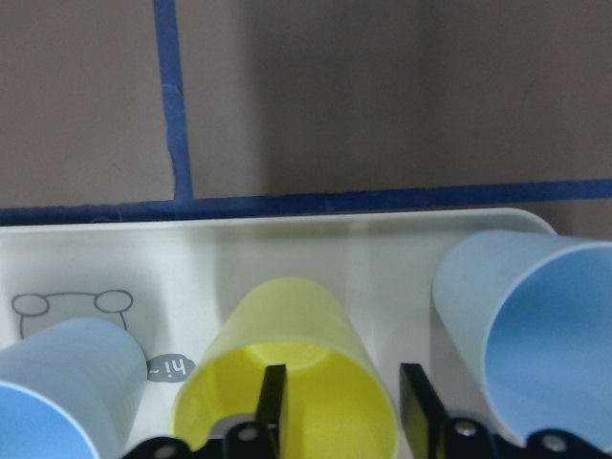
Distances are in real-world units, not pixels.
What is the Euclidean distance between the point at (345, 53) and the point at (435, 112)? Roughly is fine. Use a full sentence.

The vector from the point at (345, 53) to the point at (435, 112) has a length of 52 mm.

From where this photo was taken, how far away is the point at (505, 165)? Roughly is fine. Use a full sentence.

Measured from the camera, the point at (505, 165) is 221 mm away.

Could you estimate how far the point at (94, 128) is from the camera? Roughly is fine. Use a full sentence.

The point at (94, 128) lies at roughly 209 mm from the camera.

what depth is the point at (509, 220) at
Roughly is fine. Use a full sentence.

Along the camera's viewing axis, the point at (509, 220) is 217 mm out.

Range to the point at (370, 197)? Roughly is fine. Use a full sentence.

Measured from the camera, the point at (370, 197) is 220 mm away.

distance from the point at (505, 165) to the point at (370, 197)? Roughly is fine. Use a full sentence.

The distance of the point at (505, 165) from the point at (370, 197) is about 69 mm.

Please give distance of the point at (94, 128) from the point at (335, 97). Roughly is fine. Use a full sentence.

As the crow flies, the point at (94, 128) to the point at (335, 97) is 115 mm.

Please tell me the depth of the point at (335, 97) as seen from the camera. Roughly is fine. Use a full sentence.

Along the camera's viewing axis, the point at (335, 97) is 212 mm out.

